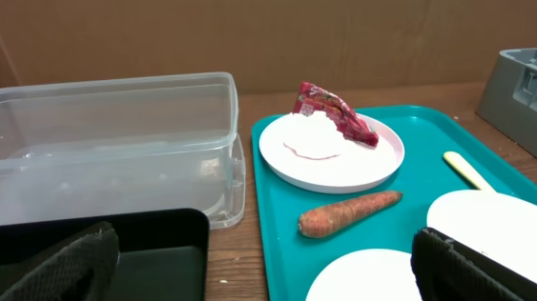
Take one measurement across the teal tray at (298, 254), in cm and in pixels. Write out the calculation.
True span ≈ 29.9 cm
Opposite edges: (258, 211), (527, 179)
Span in the image = √((527 − 258)² + (211 − 179)²) = 271 px
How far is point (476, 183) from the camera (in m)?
0.342
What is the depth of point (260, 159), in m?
0.405
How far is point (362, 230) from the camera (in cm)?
30.3
